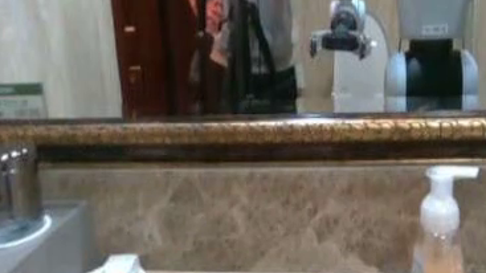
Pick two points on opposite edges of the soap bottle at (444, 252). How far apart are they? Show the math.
True span ≈ 4.5 cm
Edge pixels: (413, 249), (462, 255)
Span in the image = sqrt((462 - 413)^2 + (255 - 249)^2) = 49 px
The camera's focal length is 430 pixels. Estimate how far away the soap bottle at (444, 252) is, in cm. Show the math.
Distance = focal length * true span / span in the image = 430 * 4.5 / 49 = 39.5 cm
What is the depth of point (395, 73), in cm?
100.1
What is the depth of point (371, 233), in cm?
51.2
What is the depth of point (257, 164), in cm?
51.5
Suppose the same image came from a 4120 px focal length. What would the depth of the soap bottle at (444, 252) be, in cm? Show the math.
Distance = focal length * true span / span in the image = 4120 * 4.5 / 49 = 378.4 cm
